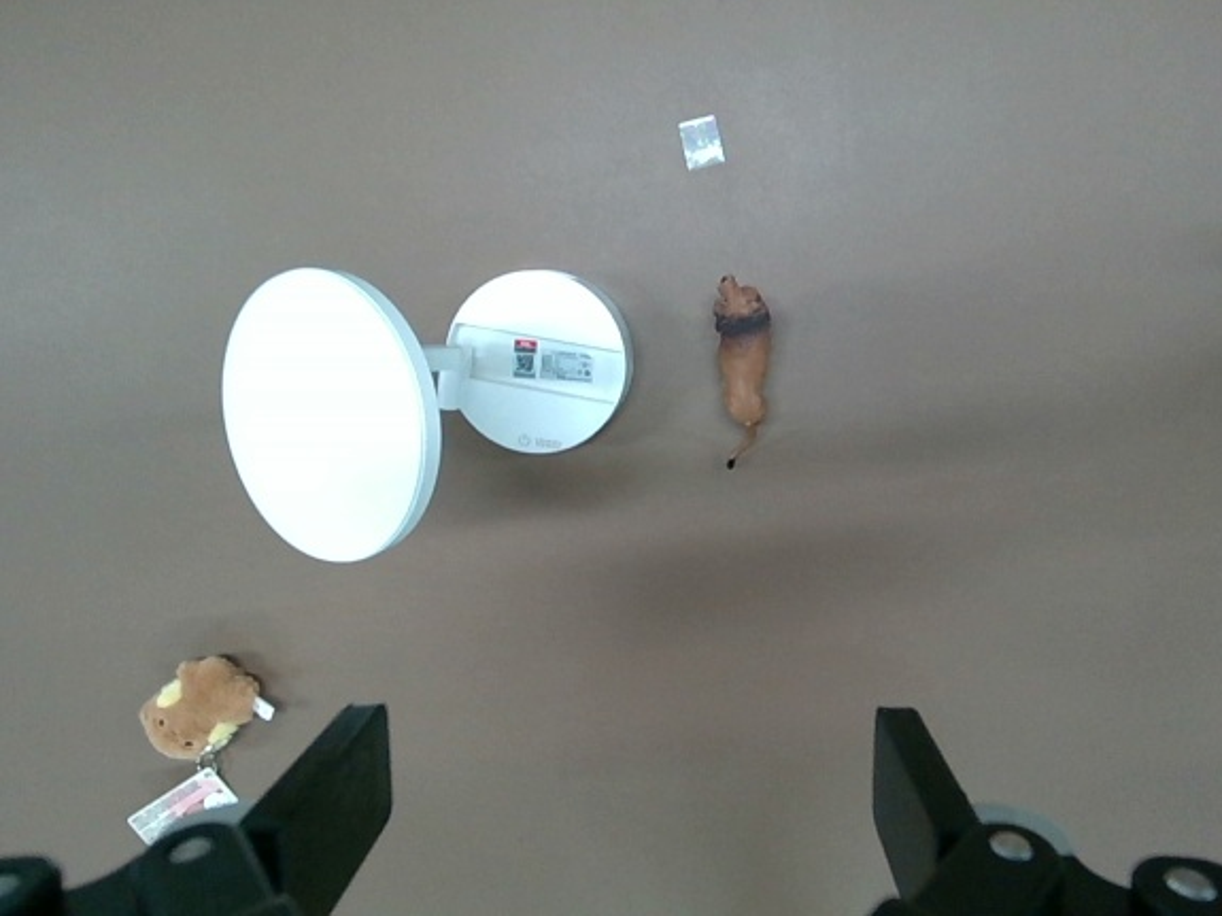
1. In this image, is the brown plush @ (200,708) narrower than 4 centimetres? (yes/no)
no
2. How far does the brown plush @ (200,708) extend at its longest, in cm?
approx. 8.0 centimetres
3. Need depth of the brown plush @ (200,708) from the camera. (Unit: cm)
approx. 58.4 centimetres
